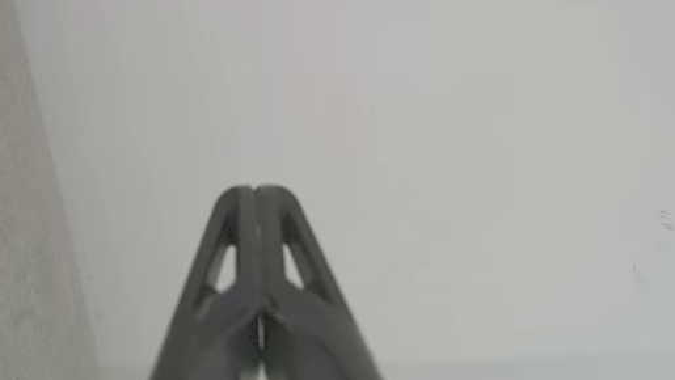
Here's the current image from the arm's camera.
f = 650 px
[request] camera to the spot at column 663, row 248 distance pls
Round it.
[reply] 31 inches.
[request] Say the depth of the spot at column 458, row 161. Round it.
[reply] 27 inches.
[request] Is it more than 10 inches from the camera to the spot at column 302, row 93?
[reply] Yes.
[request] the spot at column 125, row 186 vs the spot at column 53, row 320, which is further away
[reply] The spot at column 125, row 186.
[request] How far from the camera would you say the spot at column 79, row 359 is? Round it.
[reply] 20 inches.
[request] What's the 3D distance the spot at column 53, row 320 to the spot at column 79, row 359? Round it.
[reply] 4 inches.
